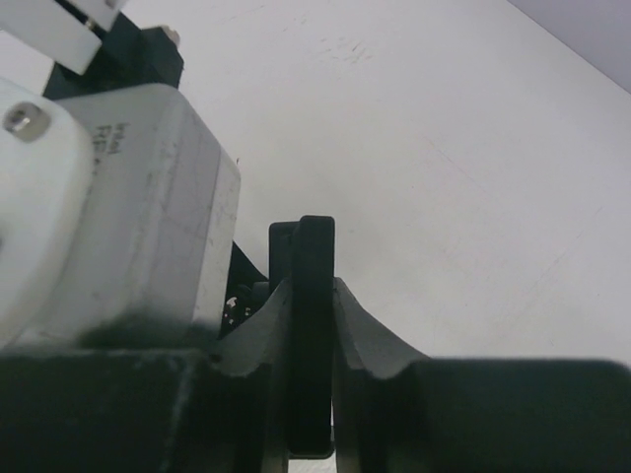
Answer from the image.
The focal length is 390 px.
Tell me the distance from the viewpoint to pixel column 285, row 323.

105mm

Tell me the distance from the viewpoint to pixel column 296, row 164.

395mm

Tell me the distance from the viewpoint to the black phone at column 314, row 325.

112mm

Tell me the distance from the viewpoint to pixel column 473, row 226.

391mm

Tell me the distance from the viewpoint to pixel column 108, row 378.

33mm

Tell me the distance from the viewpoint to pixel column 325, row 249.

120mm

